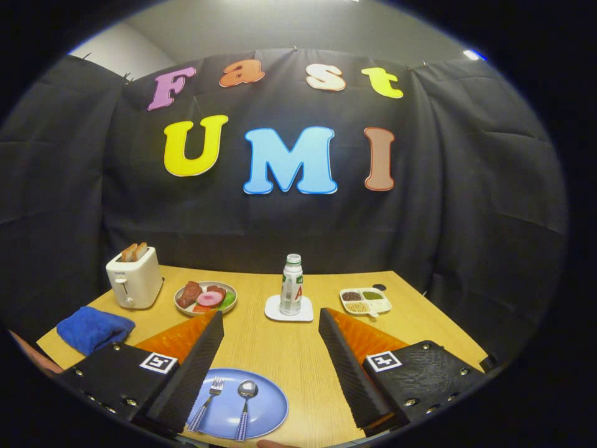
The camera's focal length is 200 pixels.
**Question:** I'm trying to figure out how much farther back pixel (198, 100) is than pixel (166, 317). Any idea? In centimeters, please. A rough figure will do. Don't use digits.
**Answer:** Twenty-one centimetres

**Question:** i need the depth for pixel (436, 238)
In centimeters, please. A rough figure will do. Don't use digits.
**Answer:** Seventy-five centimetres

**Question:** how far is pixel (436, 238) from pixel (198, 100) in real life
In centimeters, please. A rough figure will do. Don't use digits.
**Answer:** One hundred twenty-four centimetres

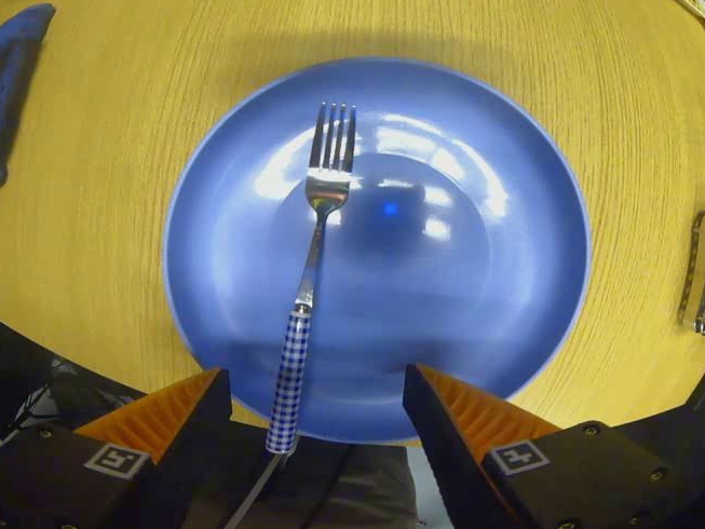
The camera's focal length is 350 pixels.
**Question:** i need the depth for pixel (515, 116)
In centimeters, please. A rough figure will do. Don't use digits.
**Answer:** Fourteen centimetres

**Question:** how far is pixel (214, 48) from pixel (118, 119) in real life
In centimeters, please. A rough figure will do. Don't use digits.
**Answer:** Eight centimetres

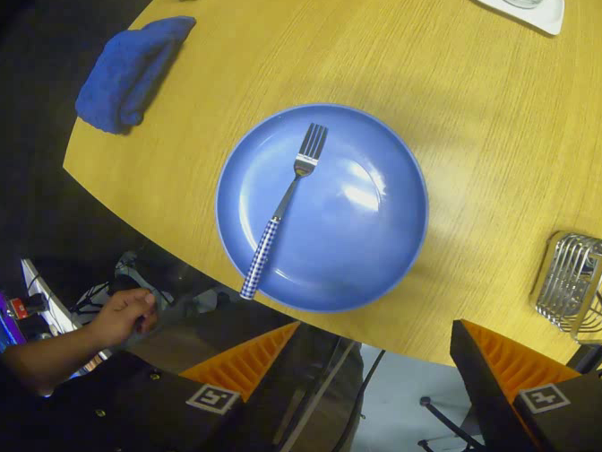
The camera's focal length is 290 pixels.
**Question:** i need the depth for pixel (498, 94)
In centimeters, please. A rough figure will do. Don't use digits.
**Answer:** Twenty-two centimetres

**Question:** how far is pixel (227, 361) from pixel (265, 25) in real life
In centimeters, please. A rough figure will do. Don't use digits.
**Answer:** Forty centimetres

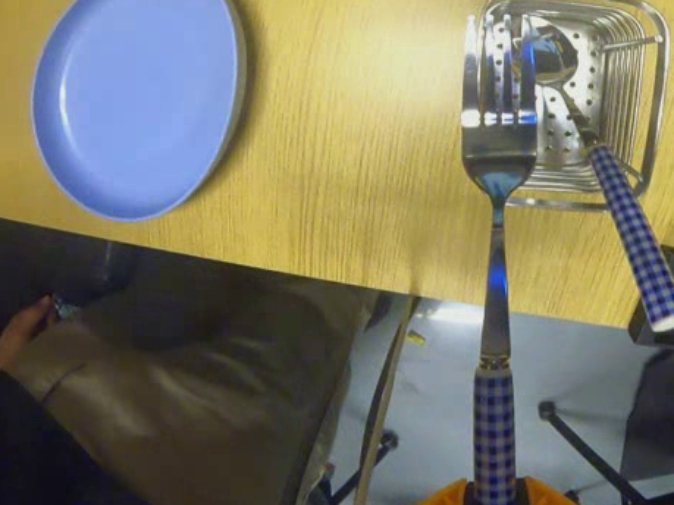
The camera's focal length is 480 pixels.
**Question:** i need the depth for pixel (632, 165)
In centimeters, please. A rough figure will do. Don't use digits.
**Answer:** Twenty-six centimetres

**Question:** how far is pixel (510, 242) from pixel (649, 82) in real life
In centimeters, please. A rough figure will do. Don't use digits.
**Answer:** Fifteen centimetres

